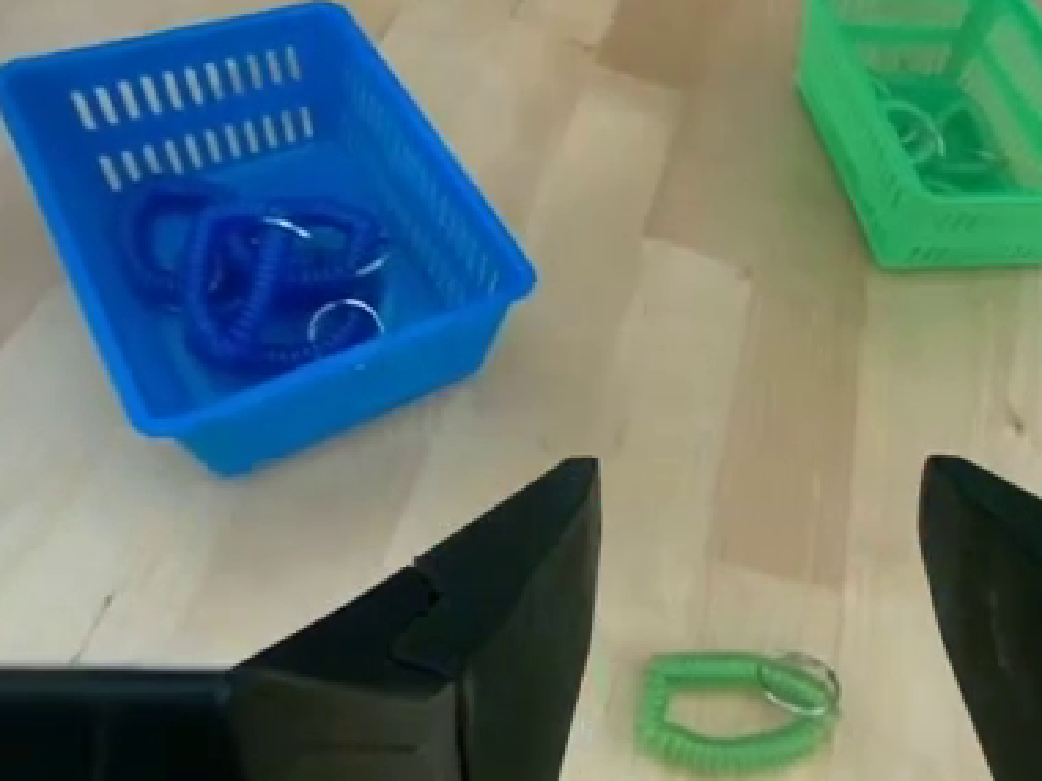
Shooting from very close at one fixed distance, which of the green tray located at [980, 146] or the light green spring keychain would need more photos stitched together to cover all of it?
the green tray

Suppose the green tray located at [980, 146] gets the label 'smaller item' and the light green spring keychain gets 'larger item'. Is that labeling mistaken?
yes

